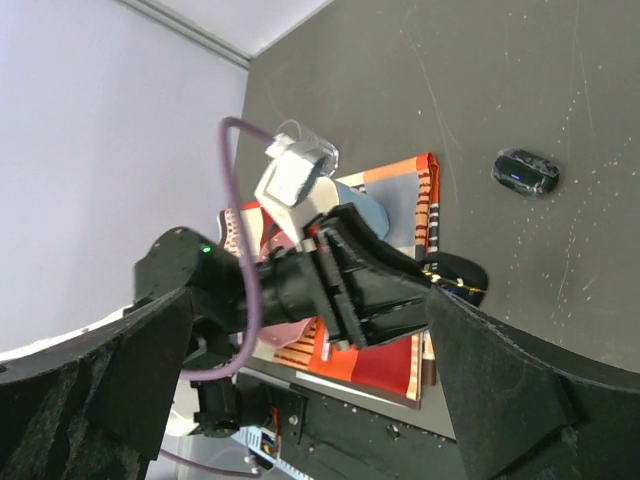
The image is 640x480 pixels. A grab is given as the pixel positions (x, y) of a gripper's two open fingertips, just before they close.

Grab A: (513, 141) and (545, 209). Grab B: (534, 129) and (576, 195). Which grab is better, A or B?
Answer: A

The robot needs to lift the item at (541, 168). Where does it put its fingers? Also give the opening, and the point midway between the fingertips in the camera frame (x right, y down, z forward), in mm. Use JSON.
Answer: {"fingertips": [[510, 201], [546, 149]], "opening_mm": 61, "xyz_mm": [216, -70, 404]}

